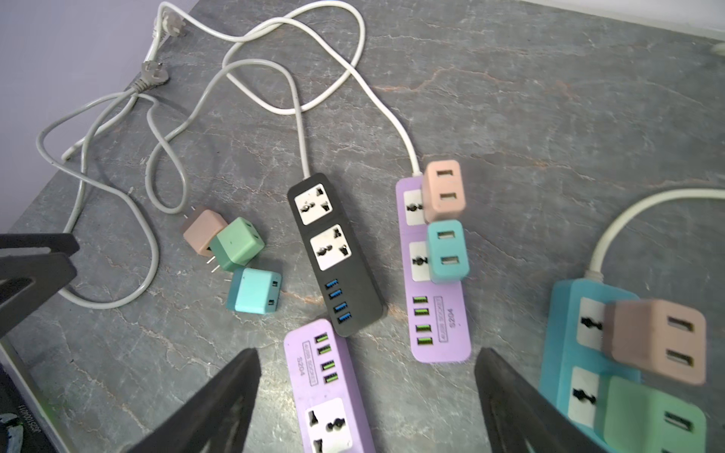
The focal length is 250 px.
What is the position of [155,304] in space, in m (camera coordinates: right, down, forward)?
(-0.257, 0.099, 0.311)

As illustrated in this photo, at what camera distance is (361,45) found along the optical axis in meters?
0.362

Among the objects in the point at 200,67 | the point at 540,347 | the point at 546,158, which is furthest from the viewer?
the point at 200,67

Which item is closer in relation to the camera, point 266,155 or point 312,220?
point 312,220

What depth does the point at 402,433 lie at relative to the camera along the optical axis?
22.4cm

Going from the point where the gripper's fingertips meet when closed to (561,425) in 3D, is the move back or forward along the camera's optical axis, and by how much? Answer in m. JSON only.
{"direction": "back", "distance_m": 0.034}

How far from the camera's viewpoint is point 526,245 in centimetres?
25.0

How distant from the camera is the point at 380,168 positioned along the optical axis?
1.001 ft

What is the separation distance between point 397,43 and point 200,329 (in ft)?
1.392

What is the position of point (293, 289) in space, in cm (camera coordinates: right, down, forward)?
(-8.1, 7.4, 28.2)

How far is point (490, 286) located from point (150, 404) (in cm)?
37.6

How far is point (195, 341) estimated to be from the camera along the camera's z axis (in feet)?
0.941

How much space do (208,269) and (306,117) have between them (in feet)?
0.727

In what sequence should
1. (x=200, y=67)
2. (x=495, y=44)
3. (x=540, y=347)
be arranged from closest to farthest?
1. (x=540, y=347)
2. (x=495, y=44)
3. (x=200, y=67)

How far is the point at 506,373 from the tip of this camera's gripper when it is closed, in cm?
4.7

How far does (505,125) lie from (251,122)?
1.098ft

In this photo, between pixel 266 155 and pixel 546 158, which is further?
pixel 266 155

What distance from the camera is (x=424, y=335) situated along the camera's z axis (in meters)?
0.216

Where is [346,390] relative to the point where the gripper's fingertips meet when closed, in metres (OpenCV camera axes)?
(-0.015, 0.085, 0.120)

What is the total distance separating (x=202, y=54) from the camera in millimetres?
437

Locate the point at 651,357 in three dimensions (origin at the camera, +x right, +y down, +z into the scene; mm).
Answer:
(169, 77, 151)

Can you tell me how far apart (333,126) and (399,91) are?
0.096 metres

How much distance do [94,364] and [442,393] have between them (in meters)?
0.399

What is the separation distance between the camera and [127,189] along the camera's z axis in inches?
14.86

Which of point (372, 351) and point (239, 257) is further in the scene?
point (239, 257)

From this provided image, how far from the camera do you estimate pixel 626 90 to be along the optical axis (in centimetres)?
27.6

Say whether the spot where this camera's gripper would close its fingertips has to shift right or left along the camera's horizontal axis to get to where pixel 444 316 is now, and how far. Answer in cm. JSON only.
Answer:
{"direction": "right", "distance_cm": 6.8}
